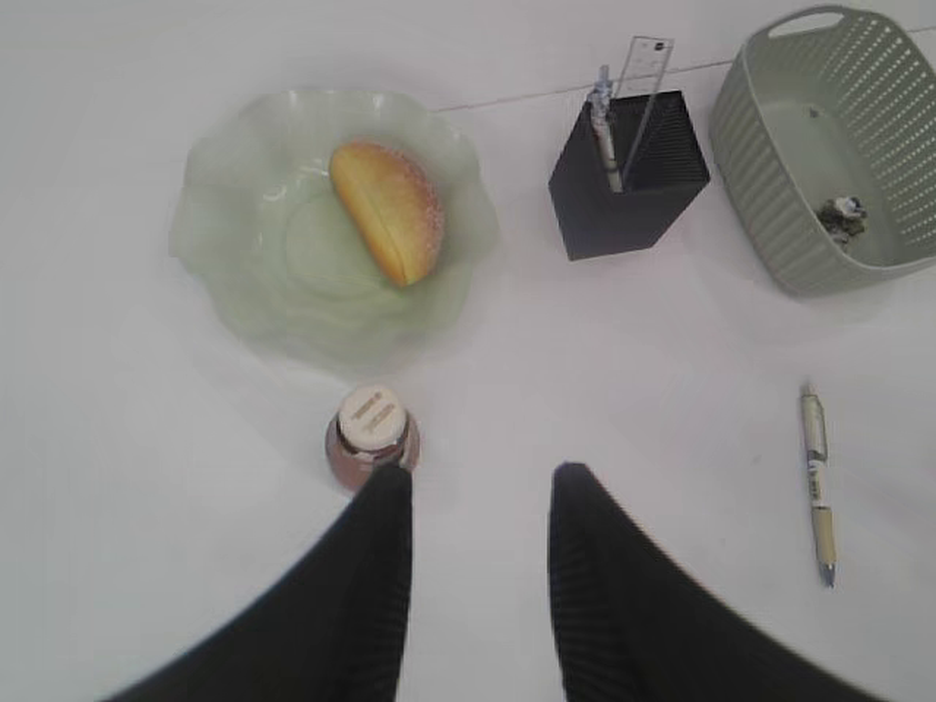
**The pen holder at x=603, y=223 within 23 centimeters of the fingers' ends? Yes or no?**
No.

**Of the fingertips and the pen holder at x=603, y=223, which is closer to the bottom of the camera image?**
The fingertips.

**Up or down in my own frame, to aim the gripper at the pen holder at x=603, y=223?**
Down.

